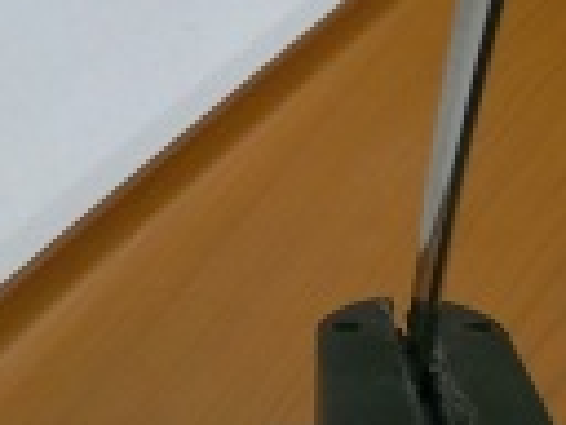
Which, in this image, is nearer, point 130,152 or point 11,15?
point 130,152

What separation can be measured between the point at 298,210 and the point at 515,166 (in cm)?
6.7

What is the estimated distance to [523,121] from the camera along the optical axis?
0.962 ft

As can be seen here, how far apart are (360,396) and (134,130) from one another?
20.3 cm

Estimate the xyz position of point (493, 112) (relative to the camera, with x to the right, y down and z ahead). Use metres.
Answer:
(0.064, -0.030, 0.295)

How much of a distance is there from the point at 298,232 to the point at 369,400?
0.168m

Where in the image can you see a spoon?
(466, 55)

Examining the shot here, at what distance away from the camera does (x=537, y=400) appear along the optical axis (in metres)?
0.088

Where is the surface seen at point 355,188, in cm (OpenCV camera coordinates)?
(2.1, -0.6, 26.9)

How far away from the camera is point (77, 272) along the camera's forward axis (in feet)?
0.789

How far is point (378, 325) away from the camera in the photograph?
0.116 m

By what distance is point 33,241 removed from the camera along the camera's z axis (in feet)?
0.831

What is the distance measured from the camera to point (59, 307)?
23.5 centimetres

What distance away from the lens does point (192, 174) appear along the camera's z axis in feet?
0.871

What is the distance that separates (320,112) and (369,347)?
18.8 centimetres

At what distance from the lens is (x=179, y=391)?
223 millimetres
